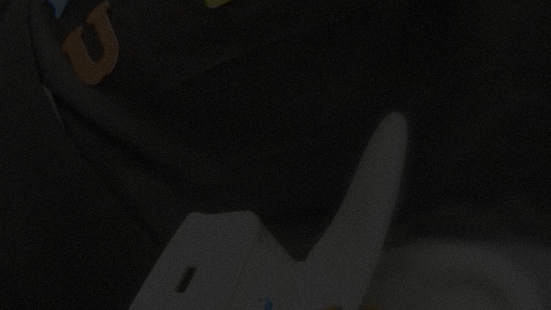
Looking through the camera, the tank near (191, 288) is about 0.426 m away.
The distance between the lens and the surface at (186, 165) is 1.224 m.
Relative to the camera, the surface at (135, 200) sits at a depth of 1.323 m.
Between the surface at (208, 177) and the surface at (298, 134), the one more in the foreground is the surface at (298, 134).
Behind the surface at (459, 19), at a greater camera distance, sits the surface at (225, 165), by 0.552 m.
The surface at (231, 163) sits 1.155 m from the camera.
